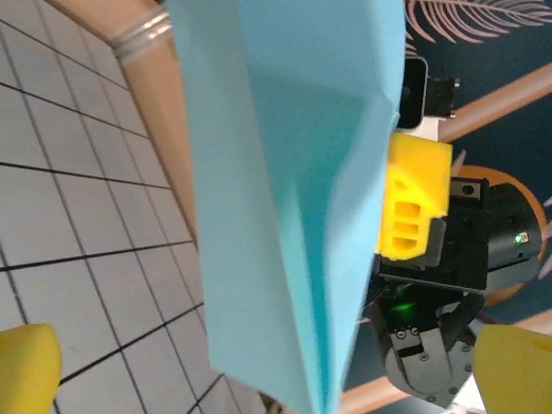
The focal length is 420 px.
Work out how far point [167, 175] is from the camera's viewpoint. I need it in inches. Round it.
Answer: Around 30 in.
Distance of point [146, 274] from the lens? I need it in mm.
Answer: Close to 526 mm.
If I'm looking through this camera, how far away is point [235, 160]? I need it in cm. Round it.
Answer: Its depth is about 12 cm.
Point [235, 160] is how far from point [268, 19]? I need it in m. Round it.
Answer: About 0.04 m apart.
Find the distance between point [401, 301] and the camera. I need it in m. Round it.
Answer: The camera is 0.32 m from point [401, 301].
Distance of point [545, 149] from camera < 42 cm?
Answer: no
